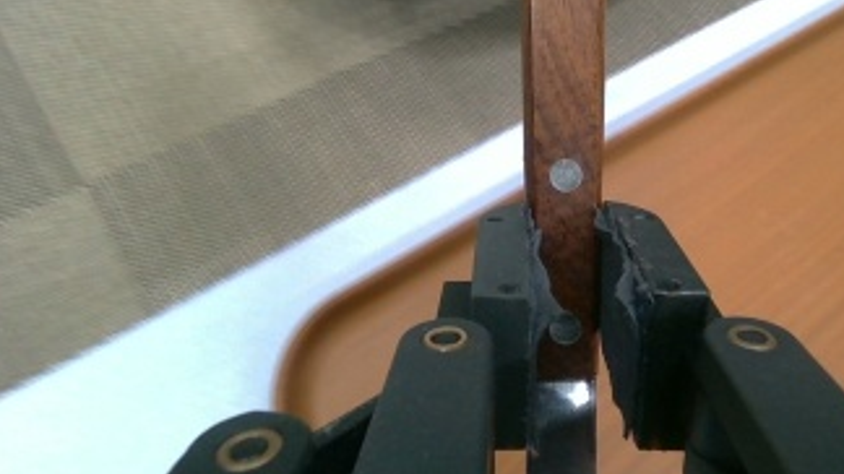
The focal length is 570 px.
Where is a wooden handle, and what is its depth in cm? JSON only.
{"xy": [556, 144], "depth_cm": 9.4}
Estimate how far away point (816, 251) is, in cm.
21.8
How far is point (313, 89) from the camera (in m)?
0.207
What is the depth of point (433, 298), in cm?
18.6
